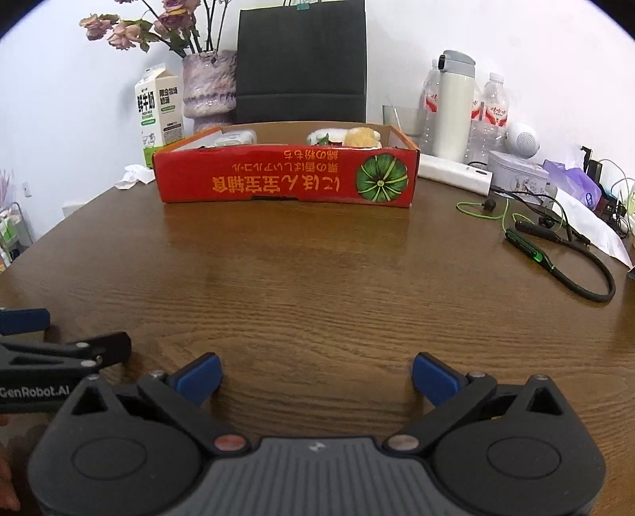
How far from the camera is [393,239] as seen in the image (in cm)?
26.7

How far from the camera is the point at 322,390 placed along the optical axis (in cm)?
14.5

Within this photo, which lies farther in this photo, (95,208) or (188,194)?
(95,208)

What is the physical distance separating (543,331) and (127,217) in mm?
465

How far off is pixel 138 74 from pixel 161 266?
2.441ft

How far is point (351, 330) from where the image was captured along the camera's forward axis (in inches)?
7.03

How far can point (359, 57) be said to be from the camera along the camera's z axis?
0.394 meters

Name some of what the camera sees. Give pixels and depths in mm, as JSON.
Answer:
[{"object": "red box", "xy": [286, 176], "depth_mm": 313}, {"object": "earphones", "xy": [564, 253], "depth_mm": 261}]

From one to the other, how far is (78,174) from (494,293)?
4.150 ft

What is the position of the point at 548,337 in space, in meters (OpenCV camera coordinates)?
(0.168, 0.037, 0.166)

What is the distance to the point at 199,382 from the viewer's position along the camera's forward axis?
105mm

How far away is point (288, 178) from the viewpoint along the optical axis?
0.313m

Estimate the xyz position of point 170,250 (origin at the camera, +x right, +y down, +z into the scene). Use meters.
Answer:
(-0.141, -0.034, 0.254)

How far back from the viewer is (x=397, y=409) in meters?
0.135

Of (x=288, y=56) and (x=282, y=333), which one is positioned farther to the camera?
(x=288, y=56)

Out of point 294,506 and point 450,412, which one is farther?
point 450,412

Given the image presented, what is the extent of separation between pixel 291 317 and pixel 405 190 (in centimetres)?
21.0

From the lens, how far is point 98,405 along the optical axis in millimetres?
64
